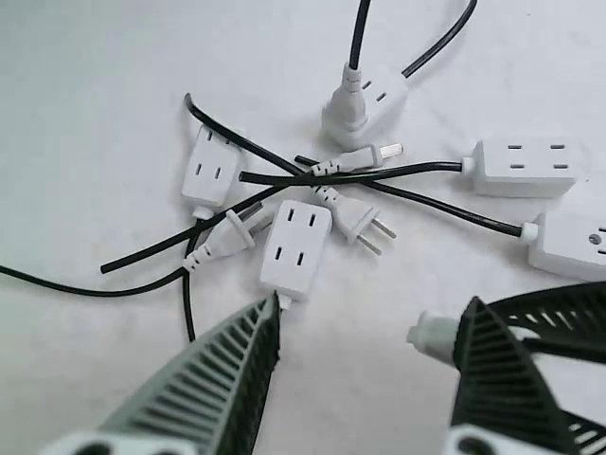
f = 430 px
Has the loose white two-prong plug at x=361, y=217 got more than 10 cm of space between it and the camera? yes
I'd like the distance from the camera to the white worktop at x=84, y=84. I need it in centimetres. Roughly 24.7 cm.
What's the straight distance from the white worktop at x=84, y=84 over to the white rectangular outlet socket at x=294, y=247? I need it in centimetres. Approximately 15.5 cm.
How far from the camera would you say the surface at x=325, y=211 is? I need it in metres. Estimated at 0.213 m.
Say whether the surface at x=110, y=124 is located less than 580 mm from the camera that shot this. yes
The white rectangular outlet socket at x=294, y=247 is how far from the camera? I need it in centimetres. Around 20.7 cm.
